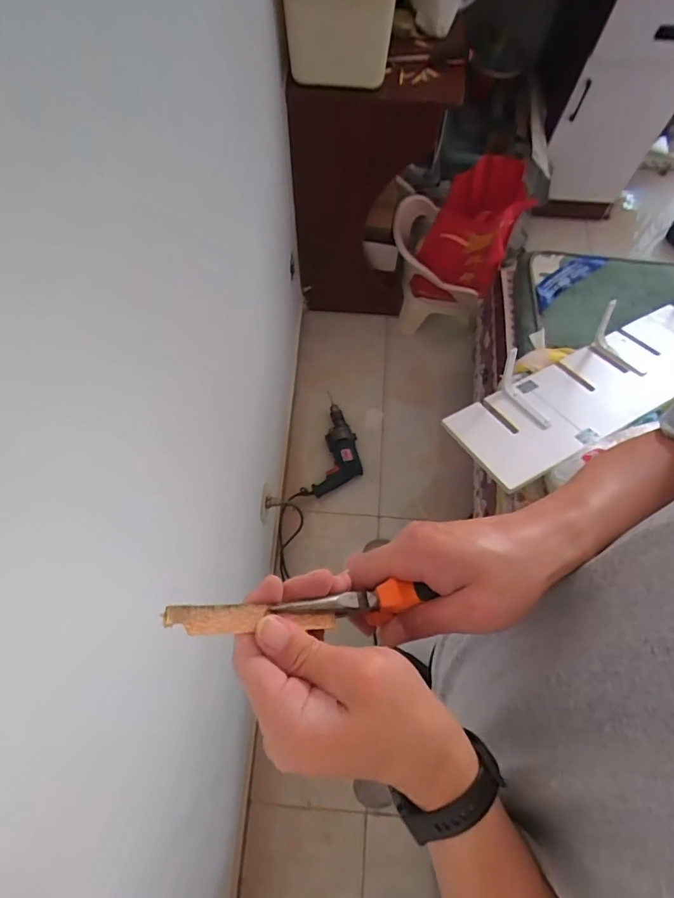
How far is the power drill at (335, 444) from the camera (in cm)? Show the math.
Opposite edges: (338, 405), (316, 498)
Actual size ≈ 31.5 cm
Apparent size = √((338 - 316)² + (498 - 405)²) = 96 px
Focal length ≈ 490 px
Depth = focal length · actual size / apparent size = 490 · 31.5 / 96 = 160.8 cm
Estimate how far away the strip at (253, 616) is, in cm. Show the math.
Opposite edges: (162, 621), (335, 617)
Actual size ≈ 9.5 cm
Apparent size = √((335 - 162)² + (621 - 617)²) = 173 px
Depth = focal length · actual size / apparent size = 490 · 9.5 / 173 = 26.9 cm
